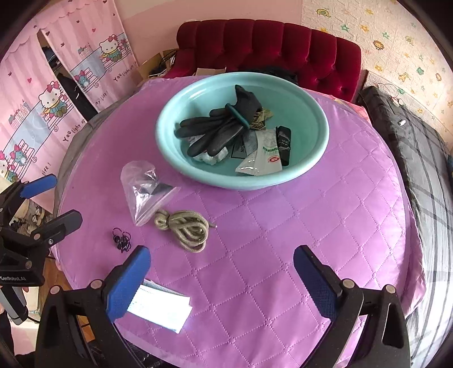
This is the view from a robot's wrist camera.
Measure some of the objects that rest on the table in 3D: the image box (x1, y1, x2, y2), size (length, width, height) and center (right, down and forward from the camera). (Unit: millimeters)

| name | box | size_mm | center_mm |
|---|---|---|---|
| coiled beige rope | [154, 209, 217, 253] | [83, 52, 38] | [-63, 63, 248] |
| clear plastic bag | [121, 161, 180, 226] | [98, 75, 70] | [-137, 14, 268] |

